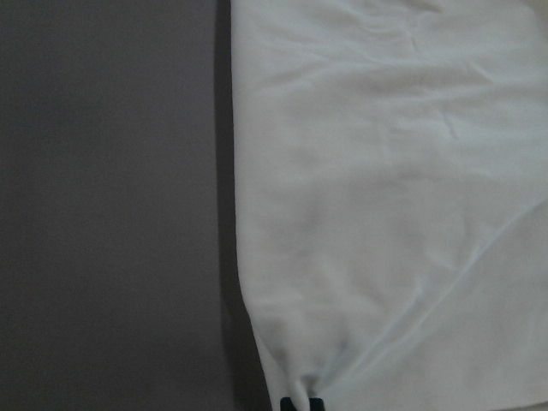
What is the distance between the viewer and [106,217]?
0.526ft

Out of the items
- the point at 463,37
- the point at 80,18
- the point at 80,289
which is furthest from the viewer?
the point at 463,37

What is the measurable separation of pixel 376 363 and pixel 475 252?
6.8cm

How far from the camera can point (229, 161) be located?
0.17 m

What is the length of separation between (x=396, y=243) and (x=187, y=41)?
5.16 inches

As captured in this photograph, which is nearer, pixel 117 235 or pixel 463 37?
pixel 117 235

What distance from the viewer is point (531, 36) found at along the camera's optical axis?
0.728ft

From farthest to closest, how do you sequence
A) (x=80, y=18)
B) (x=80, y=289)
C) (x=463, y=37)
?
(x=463, y=37)
(x=80, y=18)
(x=80, y=289)

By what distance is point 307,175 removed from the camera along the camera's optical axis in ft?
0.57

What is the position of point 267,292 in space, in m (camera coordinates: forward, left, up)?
(0.157, 0.003, -0.033)

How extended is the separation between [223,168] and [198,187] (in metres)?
0.01

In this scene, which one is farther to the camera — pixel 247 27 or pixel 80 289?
pixel 247 27

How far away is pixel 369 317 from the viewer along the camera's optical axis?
160 mm

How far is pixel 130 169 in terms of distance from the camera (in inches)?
6.54

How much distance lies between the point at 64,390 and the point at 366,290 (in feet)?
0.40

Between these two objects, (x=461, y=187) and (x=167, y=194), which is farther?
(x=461, y=187)

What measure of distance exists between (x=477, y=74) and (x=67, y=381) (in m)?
0.23

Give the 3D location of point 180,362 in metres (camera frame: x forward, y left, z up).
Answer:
(0.155, 0.037, -0.060)

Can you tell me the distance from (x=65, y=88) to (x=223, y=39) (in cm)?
7.3

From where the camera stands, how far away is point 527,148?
0.20 metres

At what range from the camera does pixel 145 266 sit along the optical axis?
0.523 ft

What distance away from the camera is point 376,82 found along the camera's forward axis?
0.19 meters

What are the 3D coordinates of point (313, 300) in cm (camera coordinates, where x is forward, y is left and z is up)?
(15.8, -1.6, -3.7)
